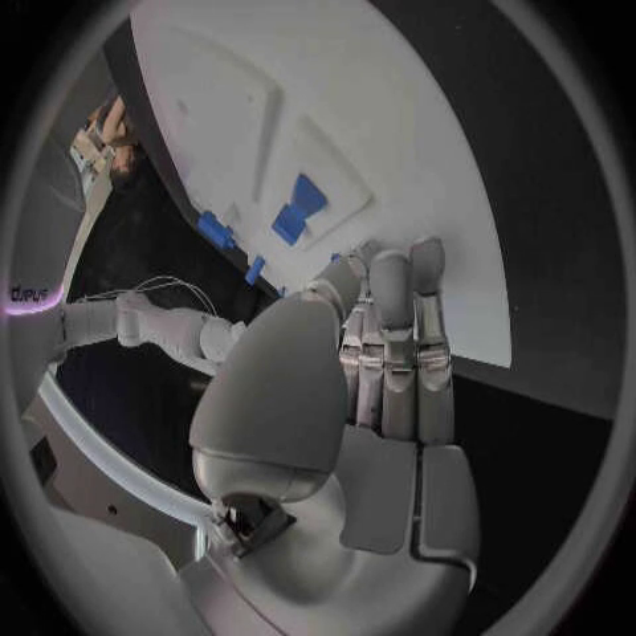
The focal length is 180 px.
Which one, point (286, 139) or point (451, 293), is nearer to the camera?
point (286, 139)

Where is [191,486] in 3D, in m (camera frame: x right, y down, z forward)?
(-1.278, 1.335, 1.204)

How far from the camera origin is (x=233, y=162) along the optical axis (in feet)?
0.40

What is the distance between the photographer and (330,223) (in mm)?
117

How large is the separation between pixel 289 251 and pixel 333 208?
0.12 metres

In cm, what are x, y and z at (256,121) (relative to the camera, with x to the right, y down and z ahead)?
(-3.9, -9.7, 8.1)

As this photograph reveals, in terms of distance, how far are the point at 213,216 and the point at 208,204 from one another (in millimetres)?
32

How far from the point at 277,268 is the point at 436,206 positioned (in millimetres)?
259

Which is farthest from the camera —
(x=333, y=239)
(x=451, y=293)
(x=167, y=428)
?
(x=167, y=428)

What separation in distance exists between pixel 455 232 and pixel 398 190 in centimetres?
3.5

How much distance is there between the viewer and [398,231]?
99 mm

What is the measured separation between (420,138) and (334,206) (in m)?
0.06

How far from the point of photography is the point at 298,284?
29.0 cm

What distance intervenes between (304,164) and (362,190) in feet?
0.11

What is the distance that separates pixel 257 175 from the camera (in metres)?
0.12

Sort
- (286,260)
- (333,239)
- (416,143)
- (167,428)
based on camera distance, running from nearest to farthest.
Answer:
1. (416,143)
2. (333,239)
3. (286,260)
4. (167,428)

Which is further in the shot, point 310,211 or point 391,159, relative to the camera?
point 310,211

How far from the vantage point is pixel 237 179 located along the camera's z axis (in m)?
0.14

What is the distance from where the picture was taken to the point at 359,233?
12.1cm

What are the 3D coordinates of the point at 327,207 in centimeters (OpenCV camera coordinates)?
(0.4, -5.6, 10.5)

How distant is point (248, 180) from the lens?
0.14 meters

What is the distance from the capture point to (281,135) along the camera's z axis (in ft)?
0.27

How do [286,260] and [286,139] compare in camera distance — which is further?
[286,260]
